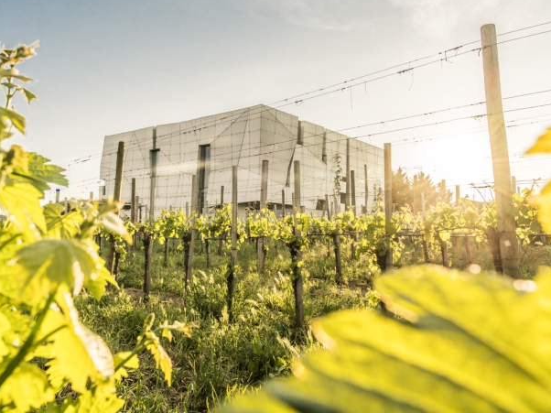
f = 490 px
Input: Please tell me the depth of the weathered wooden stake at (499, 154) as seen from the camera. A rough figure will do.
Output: Approximately 341cm.
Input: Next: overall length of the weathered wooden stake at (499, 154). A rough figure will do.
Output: 180cm.
